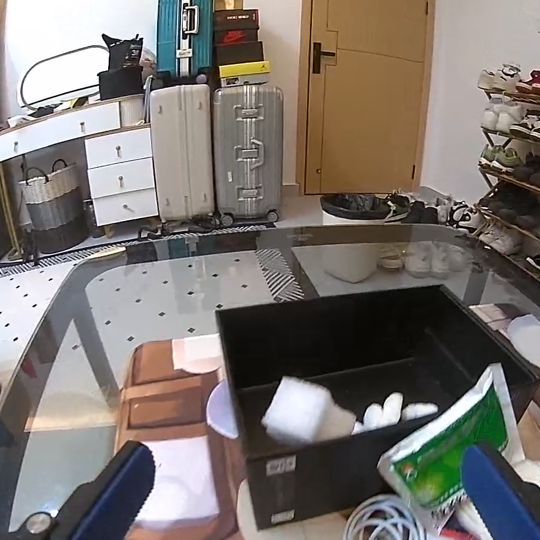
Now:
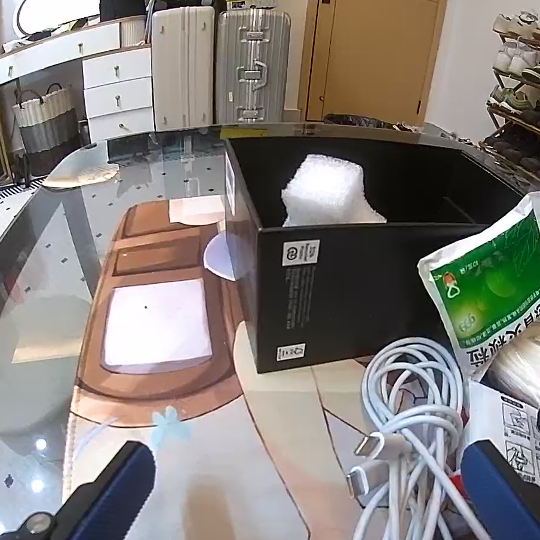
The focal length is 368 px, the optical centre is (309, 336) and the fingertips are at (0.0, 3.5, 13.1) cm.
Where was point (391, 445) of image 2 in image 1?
out of view
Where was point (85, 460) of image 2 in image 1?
out of view
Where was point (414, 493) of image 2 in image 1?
out of view
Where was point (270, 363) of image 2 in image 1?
[267, 524]
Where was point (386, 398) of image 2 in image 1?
out of view
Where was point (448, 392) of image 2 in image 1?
out of view
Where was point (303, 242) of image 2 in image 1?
[282, 459]
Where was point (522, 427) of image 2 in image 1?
out of view
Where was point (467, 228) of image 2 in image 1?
[426, 418]
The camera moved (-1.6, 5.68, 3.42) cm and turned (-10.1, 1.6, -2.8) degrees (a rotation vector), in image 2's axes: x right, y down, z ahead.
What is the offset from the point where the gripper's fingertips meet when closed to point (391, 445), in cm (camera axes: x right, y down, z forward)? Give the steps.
Match in image 1: out of view, so can't triangulate
Estimated depth ~ 11.4 cm
Right of the camera ~ 2.7 cm
Down from the camera ~ 3.5 cm
From the fingertips = (right, down, depth) - fingertips = (2.7, 3.5, 11.4) - (0.0, 3.5, 13.1) = (2.7, 0.0, -1.7) cm
Is that point where the fingertips would close? maybe
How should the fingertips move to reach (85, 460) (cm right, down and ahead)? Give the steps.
Match in image 1: out of view, so can't triangulate
Estimated depth ~ 12.5 cm
Right of the camera ~ -9.3 cm
Down from the camera ~ 5.1 cm
From the fingertips = (right, down, depth) - fingertips = (-9.3, 5.1, 12.5) - (0.0, 3.5, 13.1) = (-9.3, 1.6, -0.6) cm
Is that point where the fingertips would close? no
